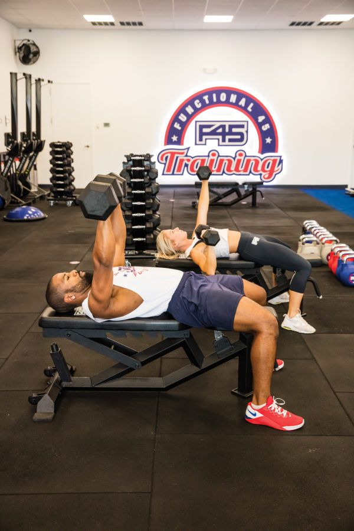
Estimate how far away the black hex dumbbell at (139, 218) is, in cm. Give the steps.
Edges: (124, 217), (160, 218)
Real size ≈ 36.2 cm
Apparent size = √((160 − 124)² + (218 − 217)²) = 36 px
Focal length ≈ 520 px
Distance = focal length × real size / apparent size = 520 × 36.2 / 36 = 522.9 cm
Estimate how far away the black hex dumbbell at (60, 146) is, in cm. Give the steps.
Edges: (49, 146), (72, 145)
Real size ≈ 34.8 cm
Apparent size = √((72 − 49)² + (146 − 145)²) = 23 px
Distance = focal length × real size / apparent size = 520 × 34.8 / 23 = 786.8 cm
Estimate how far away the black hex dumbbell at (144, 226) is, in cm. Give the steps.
Edges: (126, 227), (160, 222)
Real size ≈ 34.8 cm
Apparent size = √((160 − 126)² + (227 − 222)²) = 34 px
Distance = focal length × real size / apparent size = 520 × 34.8 / 34 = 532.2 cm
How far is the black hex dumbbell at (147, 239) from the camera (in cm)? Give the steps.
Edges: (126, 238), (156, 238)
Real size ≈ 30.4 cm
Apparent size = 156 − 126 = 30 px
Distance = focal length × real size / apparent size = 520 × 30.4 / 30 = 526.9 cm
